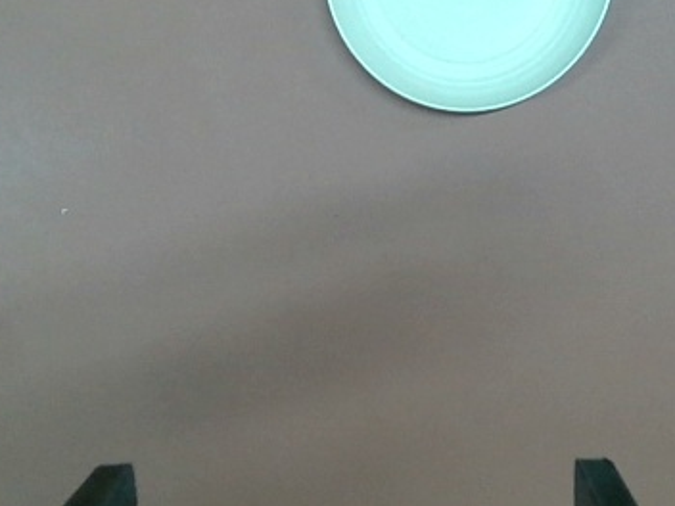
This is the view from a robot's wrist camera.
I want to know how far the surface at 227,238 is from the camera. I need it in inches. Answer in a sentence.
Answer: By my estimate, the surface at 227,238 is 25.6 in from the camera.
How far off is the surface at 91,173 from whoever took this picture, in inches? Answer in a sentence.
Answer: The image puts the surface at 91,173 at a depth of 25.7 in.
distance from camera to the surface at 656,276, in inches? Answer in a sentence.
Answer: In camera coordinates, the surface at 656,276 has a depth of 23.8 in.
